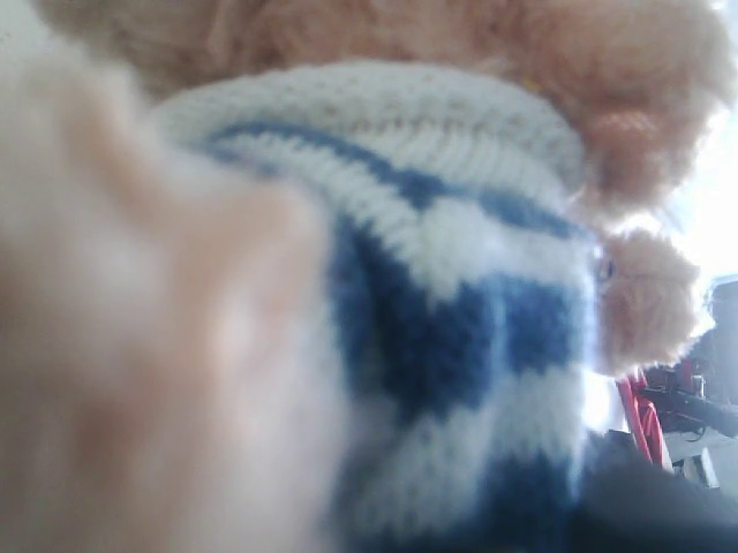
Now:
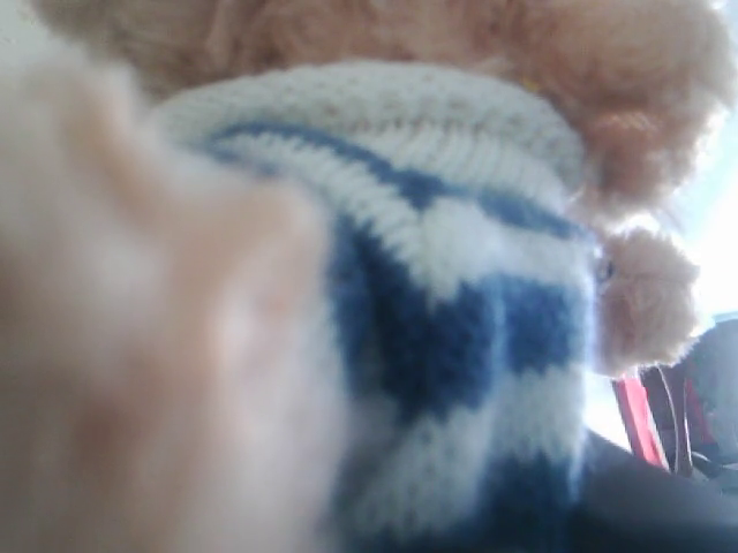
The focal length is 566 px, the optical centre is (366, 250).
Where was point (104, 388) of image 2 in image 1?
moved
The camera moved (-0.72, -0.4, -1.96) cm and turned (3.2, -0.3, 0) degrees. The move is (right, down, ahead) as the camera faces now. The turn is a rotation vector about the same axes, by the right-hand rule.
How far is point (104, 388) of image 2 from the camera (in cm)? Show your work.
Same point in image 1: it moved, so can't triangulate
Estimated depth ≈ 6.0 cm
